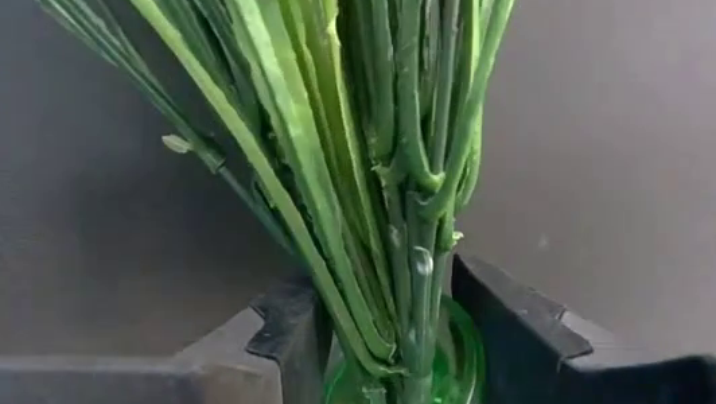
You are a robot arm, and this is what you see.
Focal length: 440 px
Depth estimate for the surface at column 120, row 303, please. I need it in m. That's 0.11 meters.
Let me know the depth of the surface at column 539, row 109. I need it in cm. 14 centimeters or so.
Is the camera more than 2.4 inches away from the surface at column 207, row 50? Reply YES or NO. YES
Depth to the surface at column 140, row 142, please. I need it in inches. The depth is 4 inches.
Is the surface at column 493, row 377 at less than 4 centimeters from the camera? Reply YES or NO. NO
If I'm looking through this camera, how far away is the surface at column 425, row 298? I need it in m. 0.09 meters, roughly.
